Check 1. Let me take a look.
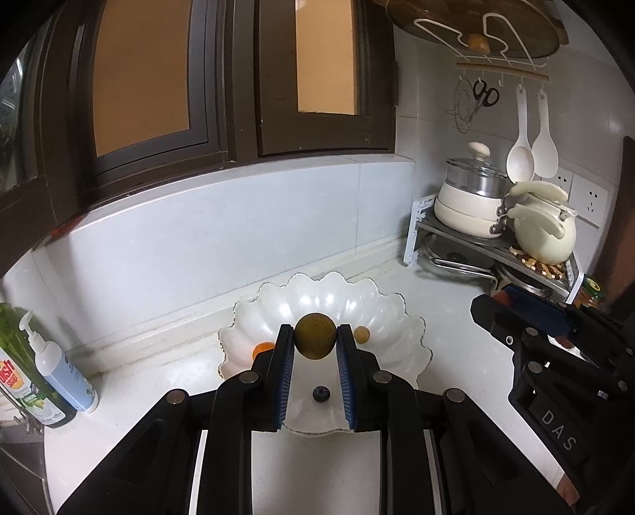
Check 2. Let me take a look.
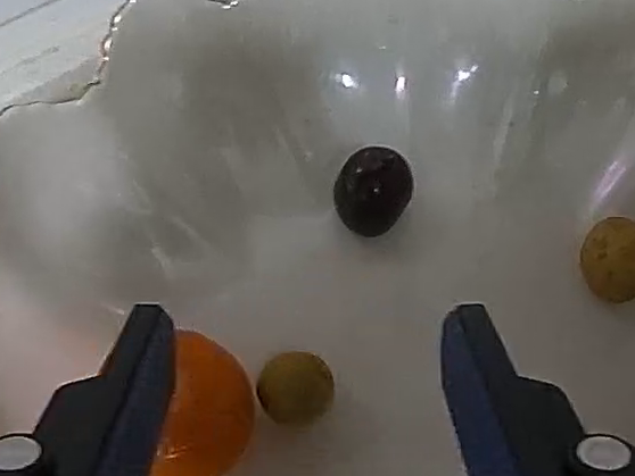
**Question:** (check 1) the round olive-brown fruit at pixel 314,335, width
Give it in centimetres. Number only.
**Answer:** 2

